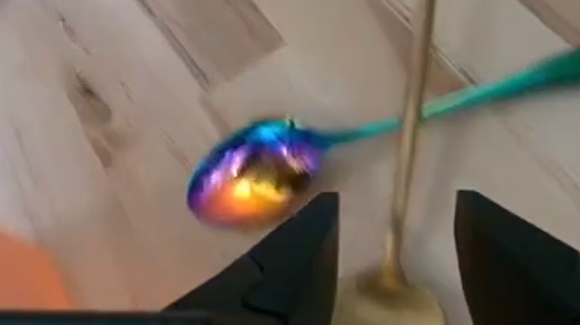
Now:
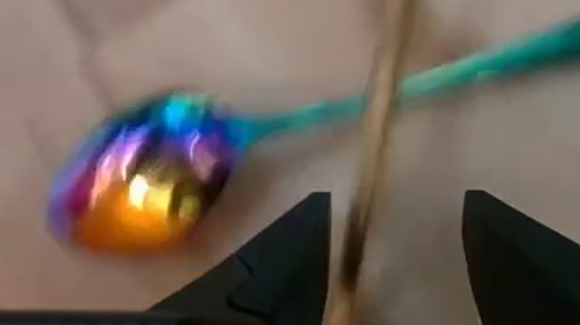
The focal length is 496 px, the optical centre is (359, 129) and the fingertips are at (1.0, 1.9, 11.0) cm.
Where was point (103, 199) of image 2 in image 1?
[223, 190]
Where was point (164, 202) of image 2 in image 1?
[265, 192]
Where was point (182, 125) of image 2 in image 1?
[273, 142]
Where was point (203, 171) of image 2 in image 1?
[291, 170]
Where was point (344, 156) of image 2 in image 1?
[387, 159]
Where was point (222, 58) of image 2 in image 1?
[298, 96]
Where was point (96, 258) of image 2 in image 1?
[222, 229]
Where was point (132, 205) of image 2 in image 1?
[242, 194]
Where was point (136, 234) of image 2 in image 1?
[247, 213]
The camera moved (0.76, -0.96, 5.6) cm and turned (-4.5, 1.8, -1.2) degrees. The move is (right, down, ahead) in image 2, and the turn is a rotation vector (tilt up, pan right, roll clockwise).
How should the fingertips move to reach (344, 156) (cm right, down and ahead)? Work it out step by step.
In image 1: (387, 159)
Lens distortion: small
Without the rotation = (387, 159) rotated by (4.5, -1.8, 1.2) degrees = (371, 120)
Shift in y = 120 - 156 = -36 px
Pixels from centre = 120 - 129 = -9 px
Depth = (focal length * move down - pixels from centre * move ahead) / shift = (496 * (-0.96) - (-9) * 5.6) / (-36) = (-476.16 - (-50.4)) / (-36) = -425.76 / (-36) = 11.8 cm
Right of the camera = (x - centre x) * depth / focal length = (344 - 359) * 11.8 / 496 = -0.4 cm
Down from the camera = (y - centre y) * depth / focal length = (156 - 129) * 11.8 / 496 = 0.6 cm
From the fingertips = (right, down, depth) - fingertips = (-0.4, 0.6, 11.8) - (1.0, 1.9, 11.0) = (-1.4, -1.3, 0.8) cm
Is that point where the fingertips would close? maybe
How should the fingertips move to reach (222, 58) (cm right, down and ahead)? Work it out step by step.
In image 1: (298, 96)
Lens distortion: small
Without the rotation = (298, 96) rotated by (4.5, -1.8, 1.2) degrees = (283, 55)
Shift in x = 283 - 222 = 61 px
Pixels from centre = 283 - 359 = -76 px
Depth = (focal length * move right - pixels from centre * move ahead) / shift = (496 * 0.76 - (-76) * 5.6) / 61 = (376.96 - (-425.6)) / 61 = 802.56 / 61 = 13.2 cm
Right of the camera = (x - centre x) * depth / focal length = (222 - 359) * 13.2 / 496 = -3.6 cm
Down from the camera = (y - centre y) * depth / focal length = (58 - 129) * 13.2 / 496 = -1.9 cm
From the fingertips = (right, down, depth) - fingertips = (-3.6, -1.9, 13.2) - (1.0, 1.9, 11.0) = (-4.6, -3.8, 2.2) cm
Is that point where the fingertips would close? no
